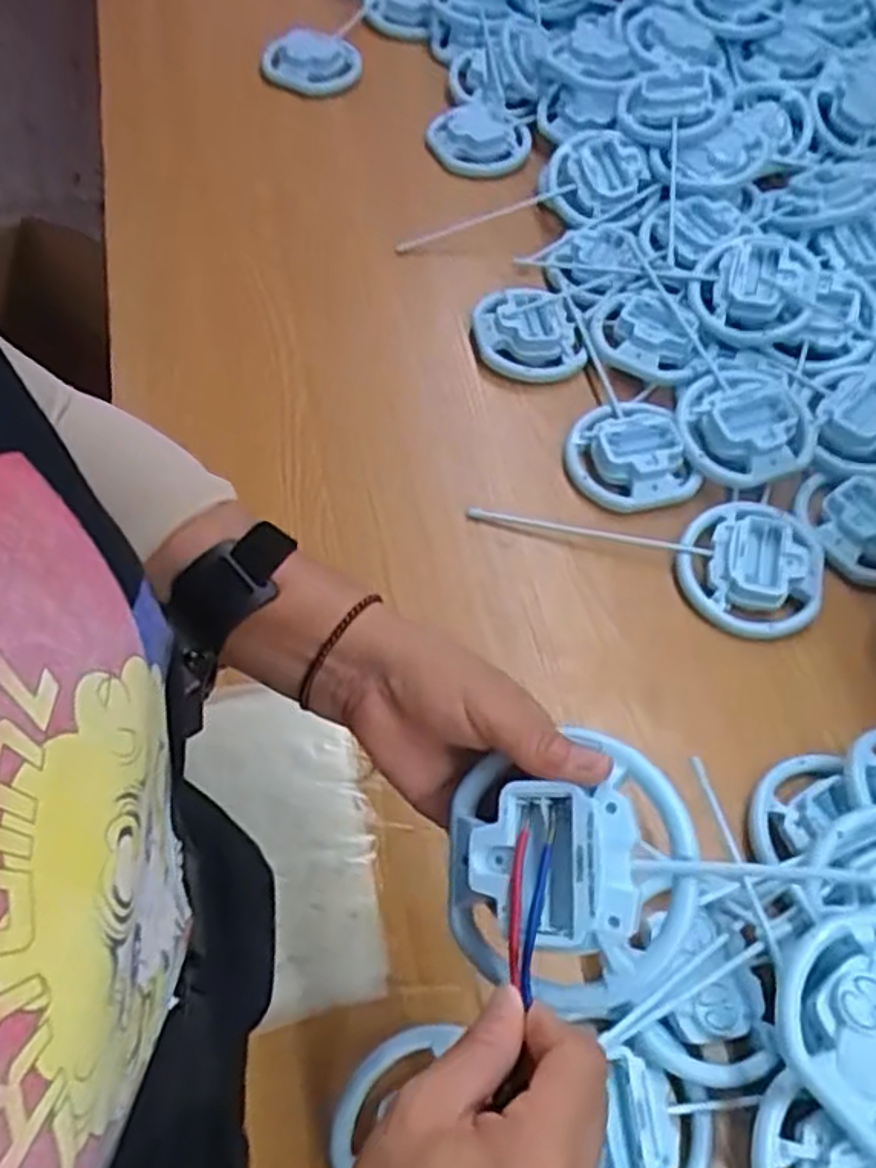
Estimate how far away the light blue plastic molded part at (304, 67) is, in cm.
94.7
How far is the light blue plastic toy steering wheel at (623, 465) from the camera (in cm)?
67.3
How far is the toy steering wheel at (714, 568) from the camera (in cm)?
62.4
